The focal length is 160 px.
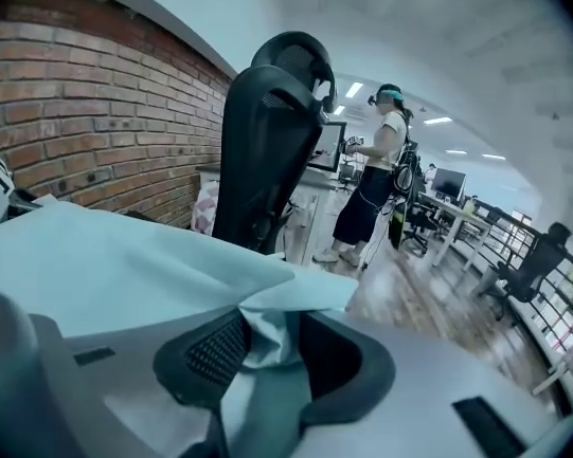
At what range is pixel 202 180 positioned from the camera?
866mm

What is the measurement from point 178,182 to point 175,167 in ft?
0.287

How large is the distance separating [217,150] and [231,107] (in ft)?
3.593

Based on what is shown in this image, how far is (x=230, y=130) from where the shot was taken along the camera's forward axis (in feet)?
0.676

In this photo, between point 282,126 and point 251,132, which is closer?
point 251,132

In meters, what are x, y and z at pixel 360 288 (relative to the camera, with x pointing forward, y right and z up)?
(1.214, 0.606, -0.481)

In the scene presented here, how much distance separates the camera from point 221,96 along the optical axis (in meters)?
0.912

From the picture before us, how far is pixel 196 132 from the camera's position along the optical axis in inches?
31.17

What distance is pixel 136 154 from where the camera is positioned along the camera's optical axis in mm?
455

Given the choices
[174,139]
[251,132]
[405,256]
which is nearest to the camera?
[251,132]

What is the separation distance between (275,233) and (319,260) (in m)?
1.047

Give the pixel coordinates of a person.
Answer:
(375, 177)

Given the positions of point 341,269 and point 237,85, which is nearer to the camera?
point 237,85

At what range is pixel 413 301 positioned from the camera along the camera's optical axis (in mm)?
1104

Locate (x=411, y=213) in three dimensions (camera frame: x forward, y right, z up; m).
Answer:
(1.958, 1.758, 0.214)

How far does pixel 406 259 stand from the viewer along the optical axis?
67.50 inches

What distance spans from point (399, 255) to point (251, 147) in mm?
2192

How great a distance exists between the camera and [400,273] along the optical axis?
4.777ft
